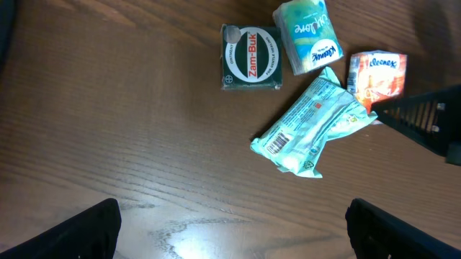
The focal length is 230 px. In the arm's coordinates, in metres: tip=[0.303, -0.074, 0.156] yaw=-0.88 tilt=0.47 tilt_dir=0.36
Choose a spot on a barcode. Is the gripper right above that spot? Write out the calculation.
Barcode: pixel (281, 141)
Going straight down, the gripper lands at: (206, 158)
Gap right in the picture: about 0.075 m
Gap up in the picture: about 0.021 m
Picture right, in the arm's axes = (cos(yaw), sin(yaw)) = (cos(-0.88), sin(-0.88)) = (0.637, -0.771)
Picture up, in the arm's axes = (-sin(yaw), cos(yaw)) = (0.771, 0.637)
Move = gap right * picture right + gap up * picture up = 0.075 * (0.637, -0.771) + 0.021 * (0.771, 0.637) = (0.064, -0.044) m
Goal = tip + move = (0.303, -0.074) + (0.064, -0.044) = (0.367, -0.118) m
Length of the move = sqrt(0.064^2 + (-0.044)^2) = 0.078 m
Lined up (within 0.02 m)? 0.078 >= 0.02, so no
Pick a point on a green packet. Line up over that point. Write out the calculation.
Green packet: pixel (252, 43)
Going straight down, the gripper lands at: (206, 158)
Gap right in the picture: about 0.043 m
Gap up in the picture: about 0.121 m
Picture right, in the arm's axes = (cos(yaw), sin(yaw)) = (cos(-0.88), sin(-0.88)) = (0.637, -0.771)
Picture up, in the arm's axes = (-sin(yaw), cos(yaw)) = (0.771, 0.637)
Move = gap right * picture right + gap up * picture up = 0.043 * (0.637, -0.771) + 0.121 * (0.771, 0.637) = (0.121, 0.044) m
Goal = tip + move = (0.303, -0.074) + (0.121, 0.044) = (0.424, -0.030) m
Length of the move = sqrt(0.121^2 + 0.044^2) = 0.129 m
Lined up already (within 0.02 m)? 0.129 >= 0.02, so no
